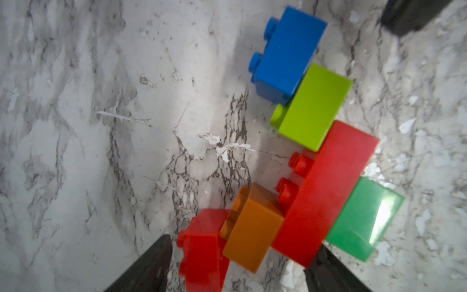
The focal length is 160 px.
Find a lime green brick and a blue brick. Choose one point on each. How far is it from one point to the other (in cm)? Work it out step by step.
Lime green brick: pixel (304, 121), depth ≈ 7.2 cm
Blue brick: pixel (274, 71), depth ≈ 7.4 cm
Gap in the image plane ≈ 2.5 cm
Depth gap = 7.4 - 7.2 = 0.2 cm
Total distance = √(gap in the image plane² + depth gap²) = √(2.5² + 0.2²) = 2.5 cm
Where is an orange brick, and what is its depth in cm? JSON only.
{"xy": [255, 218], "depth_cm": 7.8}
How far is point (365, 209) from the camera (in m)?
0.072
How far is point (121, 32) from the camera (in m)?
0.120
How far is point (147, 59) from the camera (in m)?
0.118
